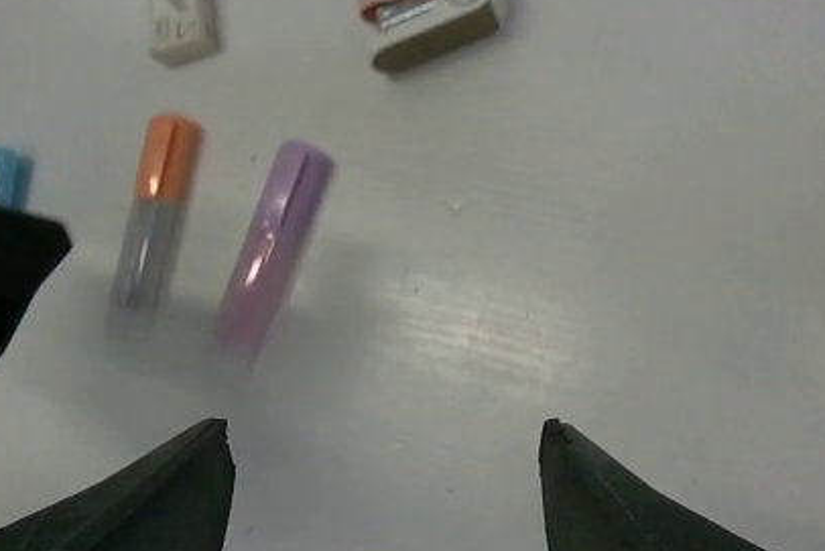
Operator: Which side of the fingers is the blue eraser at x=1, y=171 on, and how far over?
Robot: Probably 21.6 centimetres left.
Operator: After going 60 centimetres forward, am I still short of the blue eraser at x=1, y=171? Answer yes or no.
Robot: no
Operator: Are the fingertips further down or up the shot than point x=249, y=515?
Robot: In the shot, the fingertips appear further up.
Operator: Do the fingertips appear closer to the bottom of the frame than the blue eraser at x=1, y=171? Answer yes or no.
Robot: Yes.
